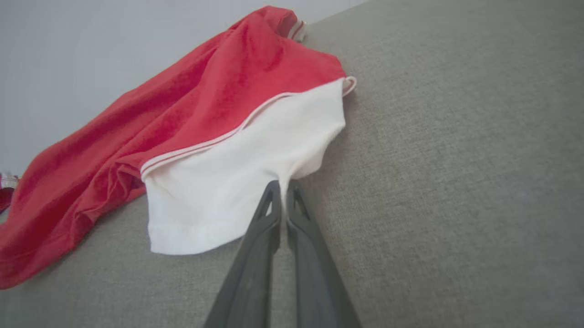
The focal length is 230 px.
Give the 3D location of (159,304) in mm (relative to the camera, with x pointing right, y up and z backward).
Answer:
(-82, -76, -134)

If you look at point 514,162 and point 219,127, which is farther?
point 219,127

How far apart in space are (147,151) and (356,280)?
0.620 feet

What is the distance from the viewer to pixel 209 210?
14.3 centimetres

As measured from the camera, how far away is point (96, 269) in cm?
16.8

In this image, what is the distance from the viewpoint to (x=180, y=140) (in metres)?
0.179

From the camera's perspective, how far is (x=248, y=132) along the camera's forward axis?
149 mm

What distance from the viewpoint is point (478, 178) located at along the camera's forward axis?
10.8 cm

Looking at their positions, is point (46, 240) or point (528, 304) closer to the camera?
point (528, 304)

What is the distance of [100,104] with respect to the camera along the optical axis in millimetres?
608

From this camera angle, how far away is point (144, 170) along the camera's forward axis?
14.9 centimetres

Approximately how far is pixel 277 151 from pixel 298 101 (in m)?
0.036

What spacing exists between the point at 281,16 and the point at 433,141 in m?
0.215

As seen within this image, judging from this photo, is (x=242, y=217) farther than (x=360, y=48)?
No

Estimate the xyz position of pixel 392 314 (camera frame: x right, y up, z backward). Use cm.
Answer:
(4.3, -5.7, -9.5)

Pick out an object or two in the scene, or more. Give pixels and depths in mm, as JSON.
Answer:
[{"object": "garment", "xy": [237, 169], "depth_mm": 148}]

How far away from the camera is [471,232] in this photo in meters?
0.098
